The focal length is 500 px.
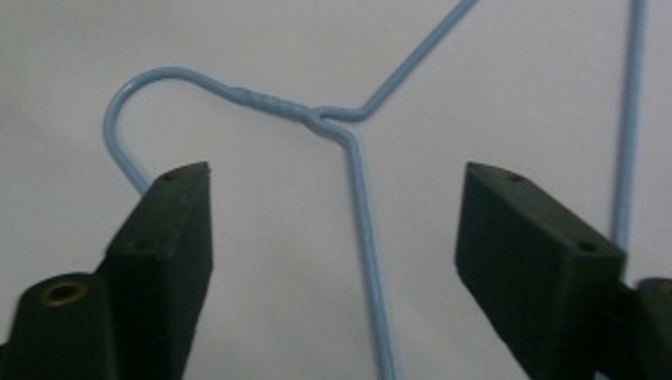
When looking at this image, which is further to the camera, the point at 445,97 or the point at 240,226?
the point at 445,97

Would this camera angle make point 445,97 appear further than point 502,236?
Yes

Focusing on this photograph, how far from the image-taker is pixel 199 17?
0.223m

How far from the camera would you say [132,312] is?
0.224 feet

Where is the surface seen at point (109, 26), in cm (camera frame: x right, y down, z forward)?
(-10.4, -7.5, 21.9)

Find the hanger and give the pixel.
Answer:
(367, 249)

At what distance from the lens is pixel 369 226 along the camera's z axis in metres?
0.187

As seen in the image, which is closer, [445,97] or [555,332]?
[555,332]

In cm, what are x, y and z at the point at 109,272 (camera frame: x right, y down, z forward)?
(-3.1, 1.1, 6.7)

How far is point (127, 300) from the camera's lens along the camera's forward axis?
0.222ft

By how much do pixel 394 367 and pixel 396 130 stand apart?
3.53 inches

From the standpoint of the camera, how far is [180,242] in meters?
0.075

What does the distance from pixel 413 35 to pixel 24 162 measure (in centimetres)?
17.3

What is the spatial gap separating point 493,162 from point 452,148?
16mm

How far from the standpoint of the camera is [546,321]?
3.11 inches

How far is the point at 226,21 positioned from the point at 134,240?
175 millimetres

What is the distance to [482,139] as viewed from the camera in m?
0.203

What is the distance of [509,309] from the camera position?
89mm
